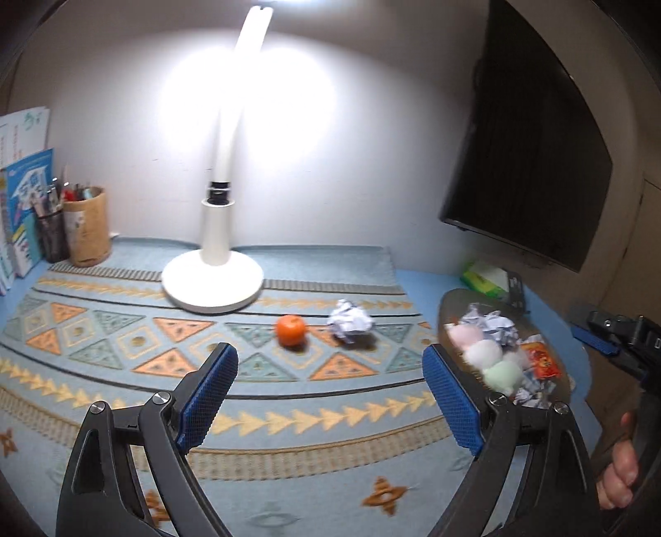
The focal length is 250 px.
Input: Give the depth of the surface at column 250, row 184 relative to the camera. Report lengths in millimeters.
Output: Roughly 397 millimeters from the viewpoint.
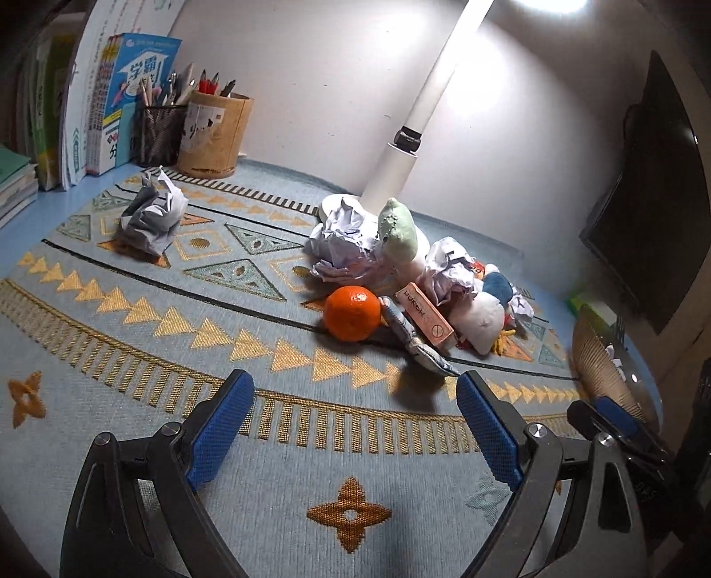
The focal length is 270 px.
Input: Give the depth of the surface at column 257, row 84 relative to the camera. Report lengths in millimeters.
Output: Roughly 303 millimeters from the viewpoint.
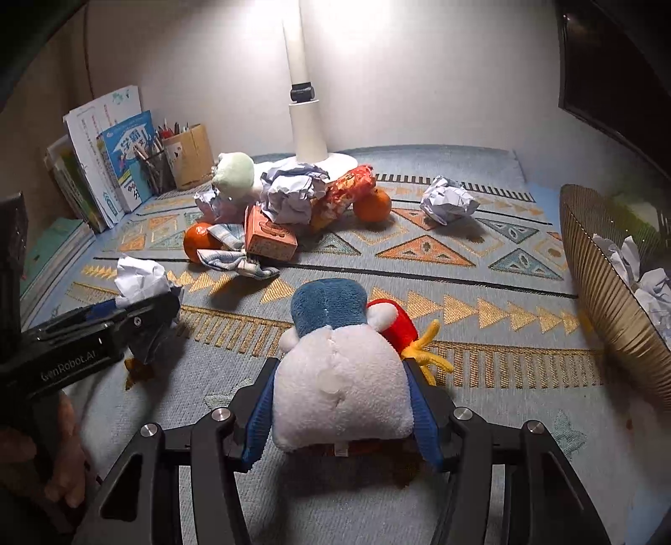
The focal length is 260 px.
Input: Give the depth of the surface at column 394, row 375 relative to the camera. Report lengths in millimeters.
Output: Roughly 94 millimeters from the viewpoint.
